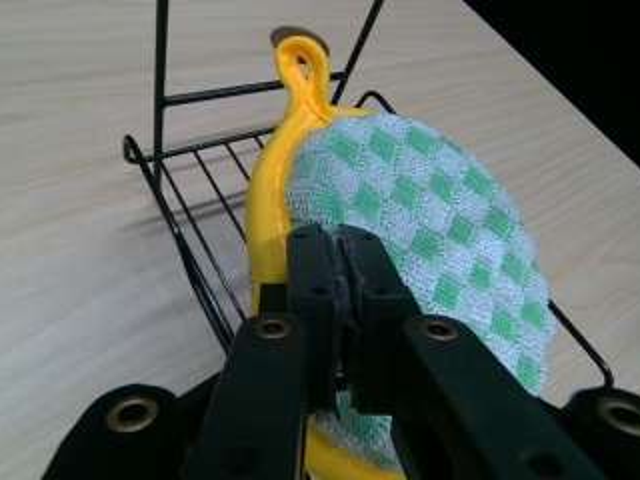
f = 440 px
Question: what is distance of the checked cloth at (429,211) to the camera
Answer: 0.160 metres

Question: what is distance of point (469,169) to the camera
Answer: 0.174 metres

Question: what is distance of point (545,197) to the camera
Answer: 0.343 metres

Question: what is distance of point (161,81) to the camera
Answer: 0.177 metres

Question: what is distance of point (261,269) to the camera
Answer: 0.123 metres

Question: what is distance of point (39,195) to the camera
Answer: 0.208 metres

